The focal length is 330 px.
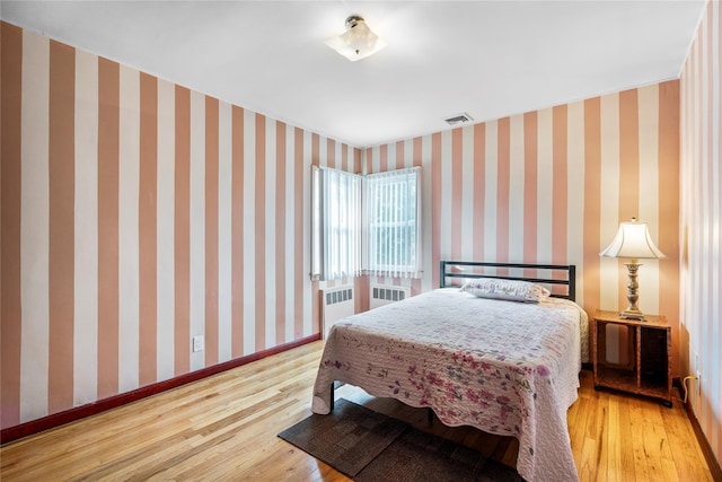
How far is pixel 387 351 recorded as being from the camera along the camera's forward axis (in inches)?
77.6

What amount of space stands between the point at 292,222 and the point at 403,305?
1583 mm

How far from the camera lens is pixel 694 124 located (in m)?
2.17

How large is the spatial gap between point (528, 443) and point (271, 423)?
1.52 m

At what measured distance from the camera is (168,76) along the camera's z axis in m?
2.58

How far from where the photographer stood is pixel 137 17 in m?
1.91

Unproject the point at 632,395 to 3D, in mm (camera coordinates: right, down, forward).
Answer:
(2025, 1154, 2463)

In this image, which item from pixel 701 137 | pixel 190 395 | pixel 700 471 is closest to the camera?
pixel 700 471

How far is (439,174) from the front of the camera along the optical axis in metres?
3.92

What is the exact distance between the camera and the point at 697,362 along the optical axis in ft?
6.61

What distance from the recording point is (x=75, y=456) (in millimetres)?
1827

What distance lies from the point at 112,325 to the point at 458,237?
10.8 ft

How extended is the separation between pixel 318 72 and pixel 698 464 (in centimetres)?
332

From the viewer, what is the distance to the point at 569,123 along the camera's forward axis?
3.09 metres

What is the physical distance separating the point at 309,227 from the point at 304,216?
0.49 feet

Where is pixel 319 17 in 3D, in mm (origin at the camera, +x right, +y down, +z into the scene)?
(-239, -1294, 1912)

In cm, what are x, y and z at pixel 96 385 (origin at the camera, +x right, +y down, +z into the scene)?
(-183, 100, 228)

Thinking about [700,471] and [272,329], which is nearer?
[700,471]

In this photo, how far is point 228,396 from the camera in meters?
2.53

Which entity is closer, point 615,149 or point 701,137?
point 701,137

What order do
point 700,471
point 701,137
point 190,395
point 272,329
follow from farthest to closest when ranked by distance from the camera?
point 272,329
point 190,395
point 701,137
point 700,471

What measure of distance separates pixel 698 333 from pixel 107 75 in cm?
424
